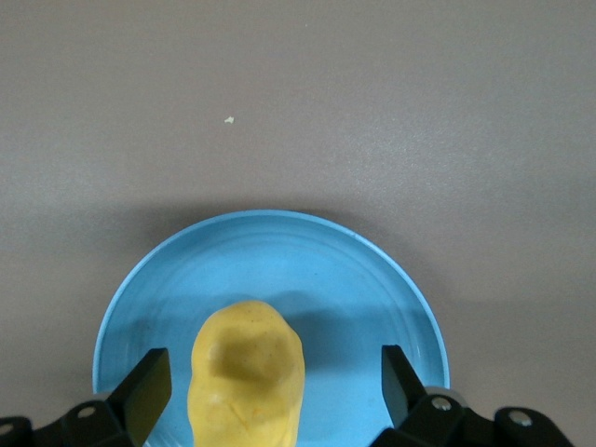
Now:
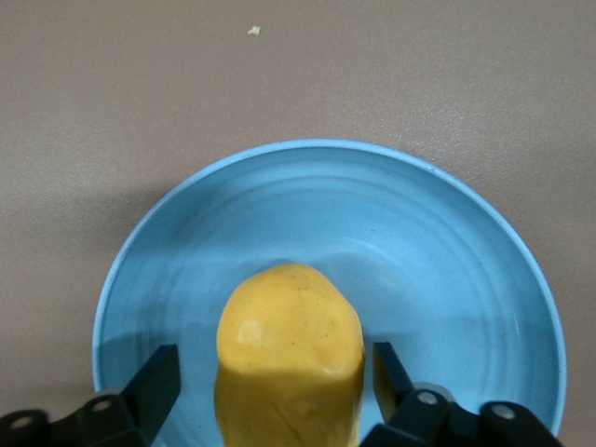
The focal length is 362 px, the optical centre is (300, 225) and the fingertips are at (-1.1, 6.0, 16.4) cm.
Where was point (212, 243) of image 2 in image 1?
[195, 276]
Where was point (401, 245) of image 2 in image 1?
[337, 285]
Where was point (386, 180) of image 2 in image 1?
[325, 238]
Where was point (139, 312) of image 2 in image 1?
[134, 323]
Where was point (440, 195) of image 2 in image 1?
[364, 251]
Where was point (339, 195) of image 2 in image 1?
[290, 247]
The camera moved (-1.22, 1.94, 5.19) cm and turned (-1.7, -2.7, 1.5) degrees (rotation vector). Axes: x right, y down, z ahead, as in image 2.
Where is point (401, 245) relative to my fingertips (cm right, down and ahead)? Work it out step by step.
Same point in image 1: (337, 285)
Lens distortion: small
Corrected for the turn = (337, 285) rotated by (1.7, 2.7, -1.5) degrees = (356, 273)
Disparity in x = 356 − 401 = -45 px
Pixels from centre = 356 − 300 = 56 px
Depth = (focal length × move right − pixels from centre × move ahead) ÷ disparity = (362 × (-1.22) − 56 × 5.19) ÷ (-45) = (-441.64 − 290.64) ÷ (-45) = -732.28 ÷ (-45) = 16.3 cm
Right of the camera = (x − centre x) × depth ÷ focal length = (401 − 300) × 16.3 ÷ 362 = 4.5 cm
Down from the camera = (y − centre y) × depth ÷ focal length = (245 − 225) × 16.3 ÷ 362 = 0.9 cm
From the fingertips = (right, down, depth) − fingertips = (4.5, 0.9, 16.3) − (-1.1, 6.0, 16.4) = (5.6, -5.1, -0.1) cm
Would the fingertips close on that exact spot? no
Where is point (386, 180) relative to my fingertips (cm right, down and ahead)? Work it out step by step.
Same point in image 1: (325, 238)
Lens distortion: small
Corrected for the turn = (325, 238) rotated by (1.7, 2.7, -1.5) degrees = (342, 226)
Disparity in y = 226 − 180 = 46 px
Pixels from centre = 226 − 225 = 1 px
Depth = (focal length × move down − pixels from centre × move ahead) ÷ disparity = (362 × 1.94 − 1 × 5.19) ÷ 46 = (702.28 − 5.19) ÷ 46 = 697.09 ÷ 46 = 15.2 cm
Right of the camera = (x − centre x) × depth ÷ focal length = (386 − 300) × 15.2 ÷ 362 = 3.6 cm
Down from the camera = (y − centre y) × depth ÷ focal length = (180 − 225) × 15.2 ÷ 362 = -1.9 cm
From the fingertips = (right, down, depth) − fingertips = (3.6, -1.9, 15.2) − (-1.1, 6.0, 16.4) = (4.7, -7.9, -1.2) cm
Would the fingertips close on that exact spot? no
